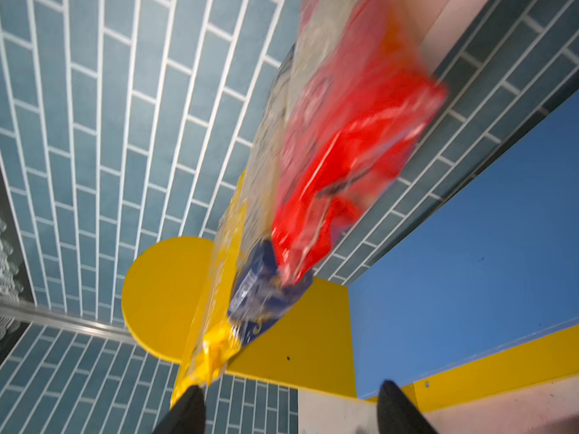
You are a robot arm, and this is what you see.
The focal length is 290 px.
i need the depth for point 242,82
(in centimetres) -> About 43.4 cm from the camera.
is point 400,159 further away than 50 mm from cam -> Yes.
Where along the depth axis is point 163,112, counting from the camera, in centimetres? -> It's roughly 45.9 cm from the lens.
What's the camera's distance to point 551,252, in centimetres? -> I'd say 28.6 cm.
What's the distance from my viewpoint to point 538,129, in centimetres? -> About 34.2 cm.
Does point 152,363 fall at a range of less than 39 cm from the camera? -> No.
